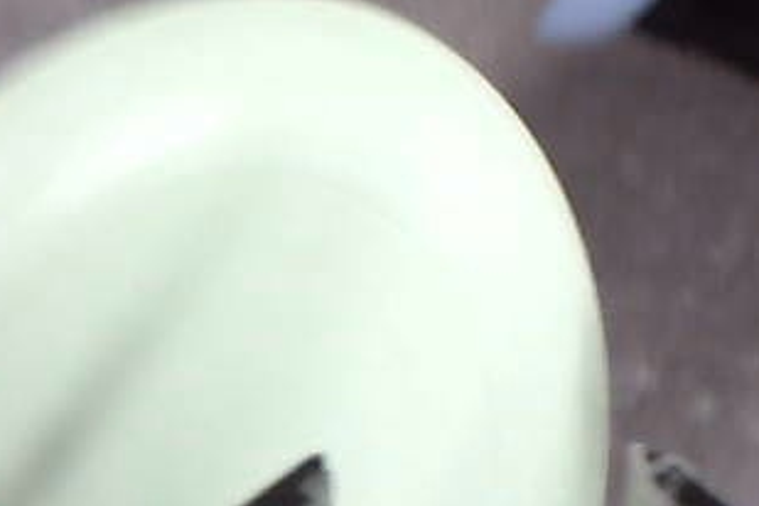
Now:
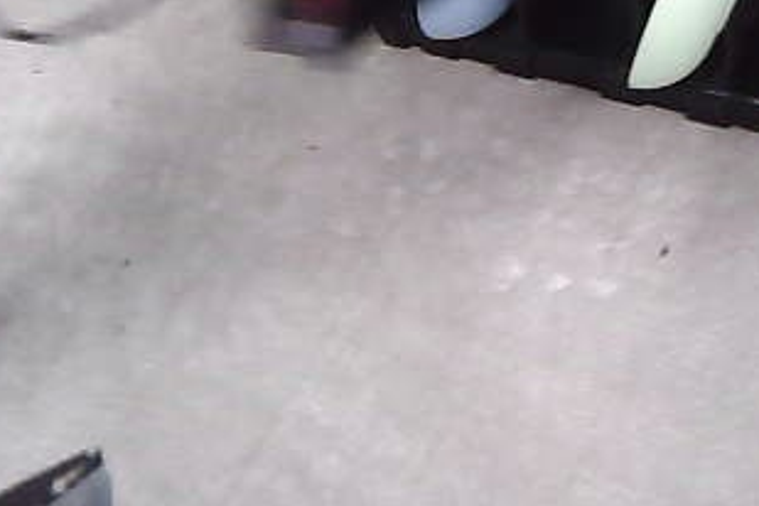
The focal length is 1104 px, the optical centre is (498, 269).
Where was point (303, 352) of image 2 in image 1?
hidden
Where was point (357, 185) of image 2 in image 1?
hidden
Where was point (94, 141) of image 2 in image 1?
hidden
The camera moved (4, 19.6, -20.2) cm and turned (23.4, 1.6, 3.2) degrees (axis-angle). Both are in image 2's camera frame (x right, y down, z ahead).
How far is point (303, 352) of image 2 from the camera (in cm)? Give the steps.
Same point in image 1: hidden, so can't triangulate
Depth ~ 56.6 cm
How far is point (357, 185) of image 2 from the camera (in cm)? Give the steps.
Same point in image 1: hidden, so can't triangulate
Depth ~ 61.2 cm
